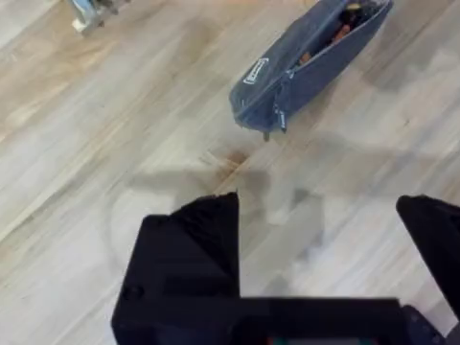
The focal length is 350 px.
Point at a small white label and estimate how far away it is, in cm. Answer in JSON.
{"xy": [249, 80], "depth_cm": 42.7}
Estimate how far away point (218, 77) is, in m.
0.467
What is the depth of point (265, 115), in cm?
42.2
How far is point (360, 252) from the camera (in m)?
0.466
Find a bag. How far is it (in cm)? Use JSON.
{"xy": [287, 77], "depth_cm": 37.5}
